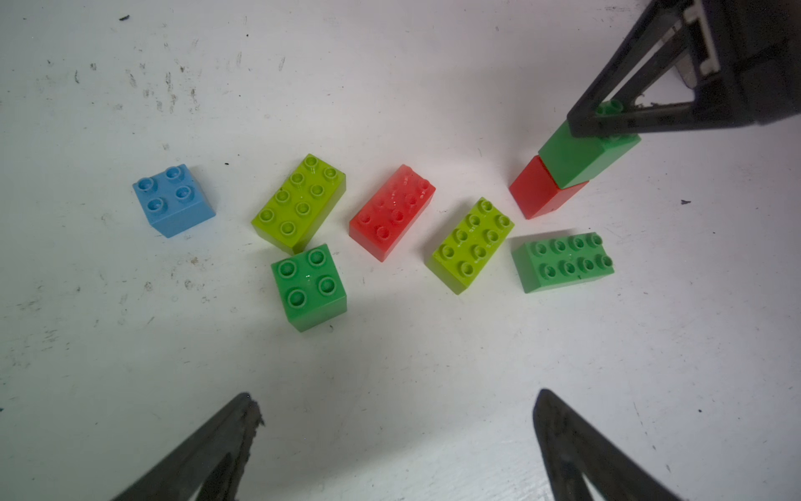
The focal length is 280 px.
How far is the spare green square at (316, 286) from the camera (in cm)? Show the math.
Actual span ≈ 3.1 cm
Endpoints: (281, 300), (339, 277)
Apparent span = sqrt((339 - 281)^2 + (300 - 277)^2) = 62 px
Distance = focal length * actual span / apparent span = 280 * 3.1 / 62 = 14.0 cm
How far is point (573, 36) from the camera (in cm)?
35.2
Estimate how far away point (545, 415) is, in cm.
8.8
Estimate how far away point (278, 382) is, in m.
0.16
